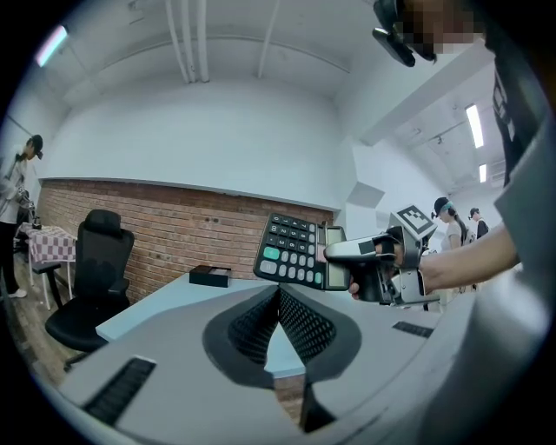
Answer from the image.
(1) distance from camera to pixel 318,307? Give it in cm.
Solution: The distance between the camera and pixel 318,307 comes out to 6.9 centimetres.
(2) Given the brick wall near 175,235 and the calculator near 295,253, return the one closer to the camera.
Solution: Of the brick wall near 175,235 and the calculator near 295,253, the camera is closer to the calculator.
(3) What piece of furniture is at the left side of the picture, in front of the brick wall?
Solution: An office chair
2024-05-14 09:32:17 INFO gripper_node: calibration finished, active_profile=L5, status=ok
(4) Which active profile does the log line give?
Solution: The active profile is L5.
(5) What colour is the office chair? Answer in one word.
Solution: Black
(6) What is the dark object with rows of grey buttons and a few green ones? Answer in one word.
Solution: Calculator
